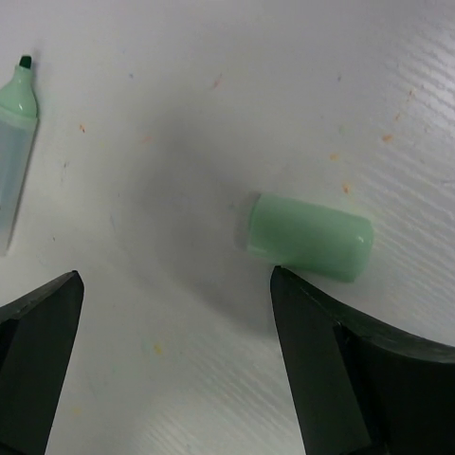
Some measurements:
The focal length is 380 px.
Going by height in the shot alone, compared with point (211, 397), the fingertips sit higher.
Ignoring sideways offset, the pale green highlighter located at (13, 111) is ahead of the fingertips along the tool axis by 0.07 m.
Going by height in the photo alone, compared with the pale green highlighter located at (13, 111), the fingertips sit lower.
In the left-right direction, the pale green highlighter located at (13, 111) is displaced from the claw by 0.08 m left.
